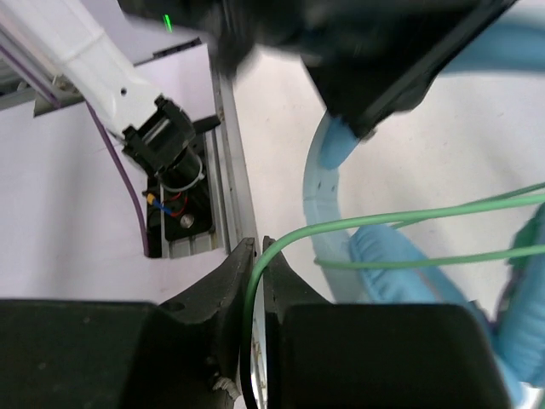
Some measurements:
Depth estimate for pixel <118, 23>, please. approximately 23.1 in
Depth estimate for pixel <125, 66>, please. approximately 12.7 in
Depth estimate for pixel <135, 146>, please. approximately 13.8 in
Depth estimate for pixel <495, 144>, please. approximately 16.2 in
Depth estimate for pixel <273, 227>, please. approximately 17.0 in
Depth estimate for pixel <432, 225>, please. approximately 15.2 in
